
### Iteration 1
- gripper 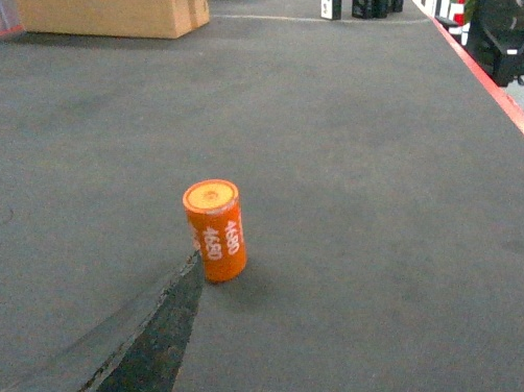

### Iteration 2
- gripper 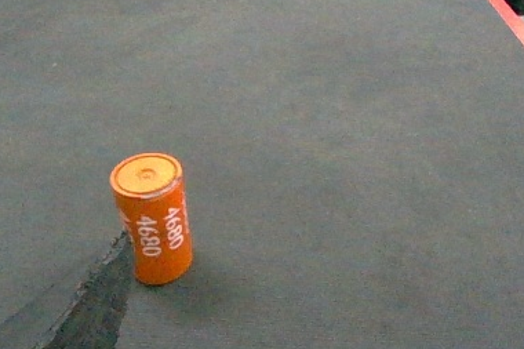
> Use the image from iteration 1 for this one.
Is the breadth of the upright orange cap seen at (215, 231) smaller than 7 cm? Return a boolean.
true
